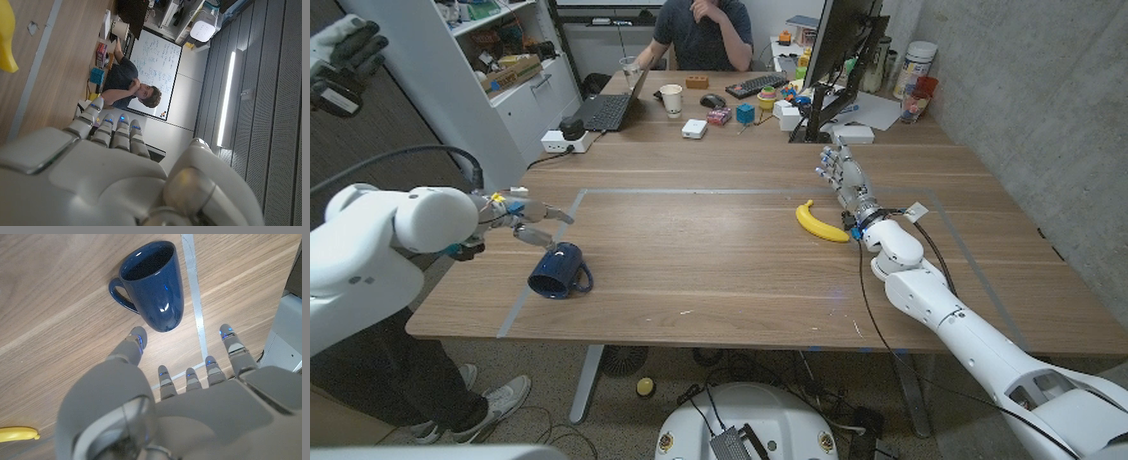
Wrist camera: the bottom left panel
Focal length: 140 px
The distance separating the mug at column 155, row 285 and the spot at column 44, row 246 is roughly 159 mm.
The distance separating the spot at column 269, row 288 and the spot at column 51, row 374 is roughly 569 mm.
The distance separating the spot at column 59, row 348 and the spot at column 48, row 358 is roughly 40 mm.
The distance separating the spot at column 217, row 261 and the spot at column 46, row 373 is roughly 439 mm.
